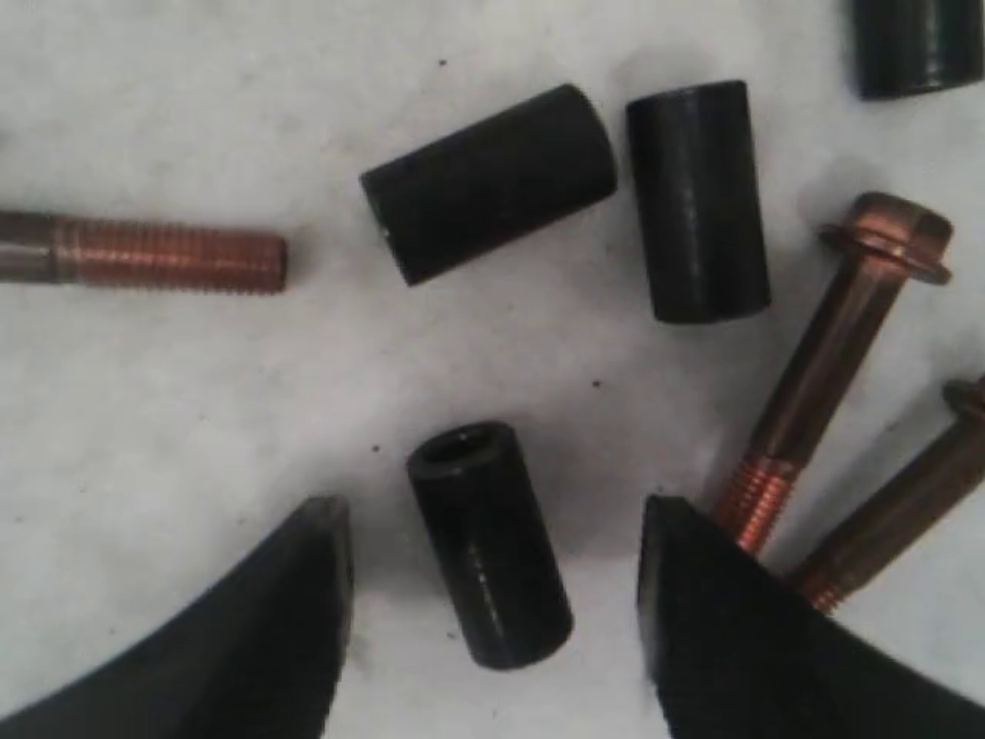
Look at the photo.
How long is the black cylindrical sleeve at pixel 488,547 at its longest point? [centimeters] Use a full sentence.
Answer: The real-world length of the black cylindrical sleeve at pixel 488,547 comes to approximately 3.8 centimeters.
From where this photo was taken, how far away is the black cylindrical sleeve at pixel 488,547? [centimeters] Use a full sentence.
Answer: The black cylindrical sleeve at pixel 488,547 sits 11.5 centimeters from the camera.
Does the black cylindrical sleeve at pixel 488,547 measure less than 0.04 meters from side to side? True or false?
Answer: True.
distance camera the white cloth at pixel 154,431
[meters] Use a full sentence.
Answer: The distance between the lens and the white cloth at pixel 154,431 is 0.118 meters.
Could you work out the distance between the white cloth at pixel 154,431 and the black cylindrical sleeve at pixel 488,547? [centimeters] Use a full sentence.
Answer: The segment joining the white cloth at pixel 154,431 and the black cylindrical sleeve at pixel 488,547 has a length of 5.5 centimeters.
